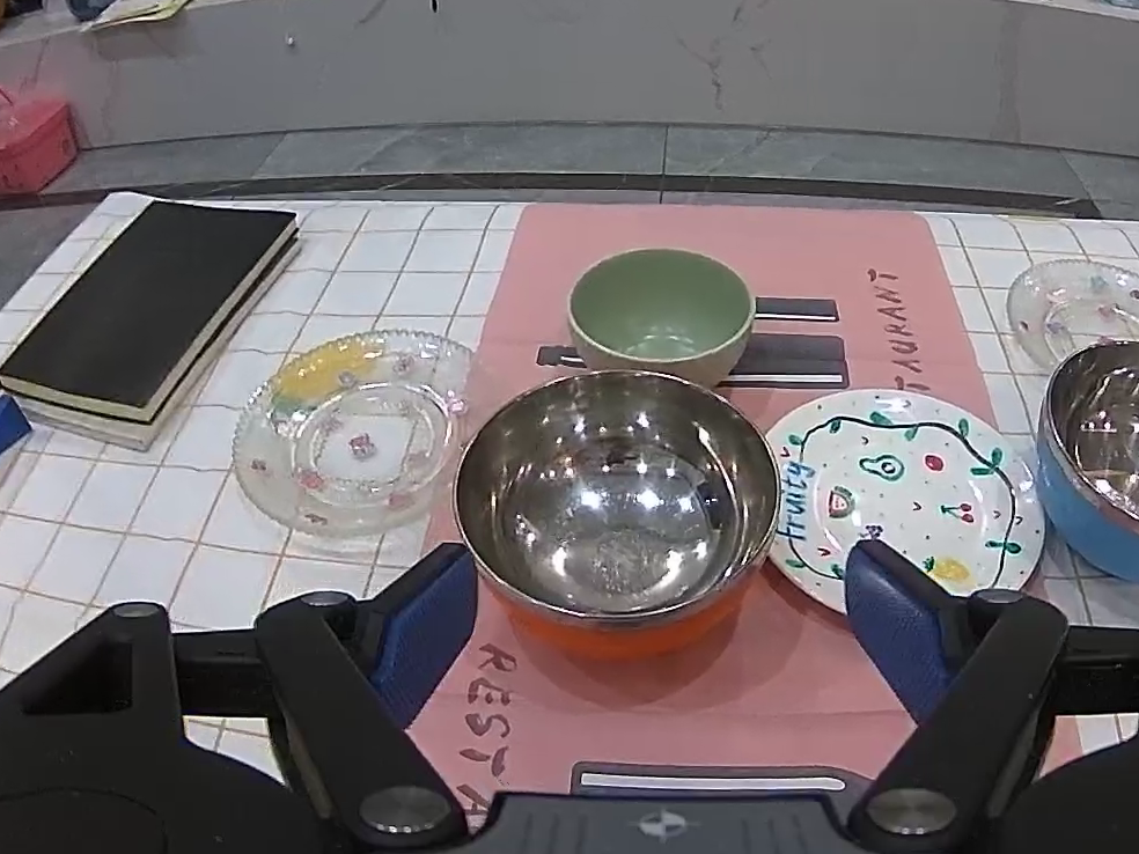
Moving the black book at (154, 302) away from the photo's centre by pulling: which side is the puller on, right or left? Left
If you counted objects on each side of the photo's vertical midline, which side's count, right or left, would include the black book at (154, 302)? Left
